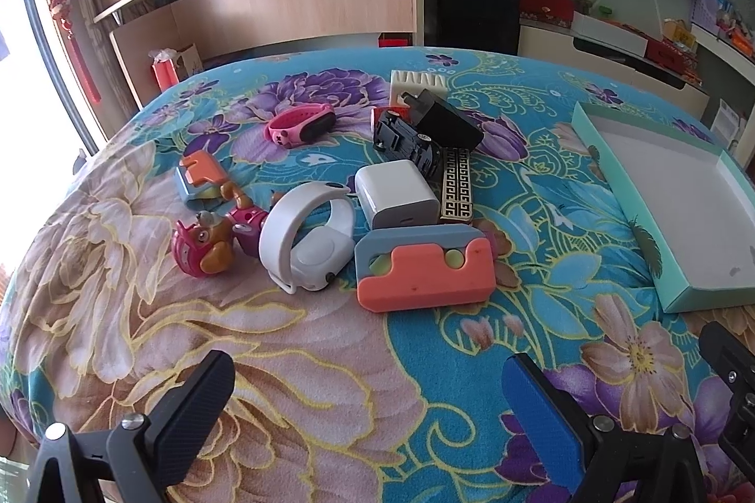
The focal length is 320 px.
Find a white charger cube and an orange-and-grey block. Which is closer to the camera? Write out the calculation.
White charger cube: pixel (395, 195), depth: about 18.3 cm
Orange-and-grey block: pixel (426, 268), depth: about 15.4 cm
Comparison: 15.4 < 18.3
Closer: orange-and-grey block
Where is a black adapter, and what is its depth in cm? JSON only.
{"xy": [447, 118], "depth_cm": 22.0}
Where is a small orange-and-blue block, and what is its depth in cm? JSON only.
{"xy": [198, 176], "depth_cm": 22.6}
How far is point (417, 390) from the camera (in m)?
0.138
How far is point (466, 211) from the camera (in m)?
0.188
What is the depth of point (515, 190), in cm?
21.7
